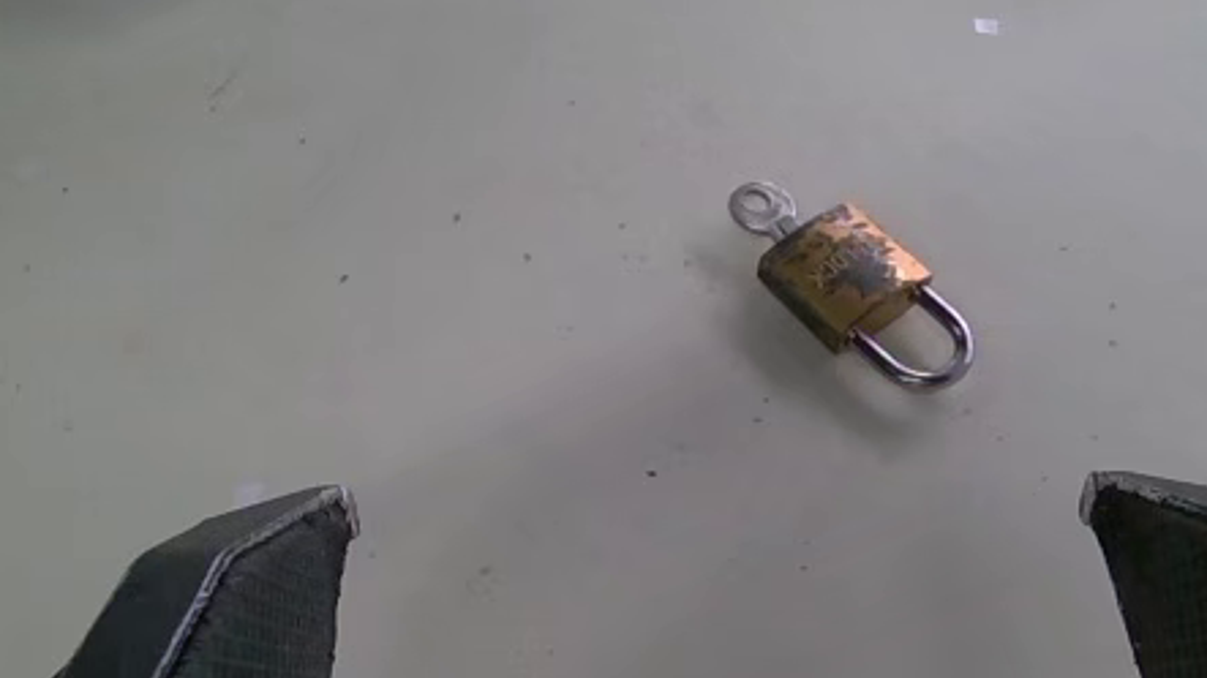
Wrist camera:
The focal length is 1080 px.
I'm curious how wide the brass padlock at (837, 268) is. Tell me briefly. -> Side to side, the width of the brass padlock at (837, 268) is about 0.9 inches.
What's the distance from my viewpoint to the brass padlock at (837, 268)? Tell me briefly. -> The brass padlock at (837, 268) appears at a camera distance of 7.4 inches.
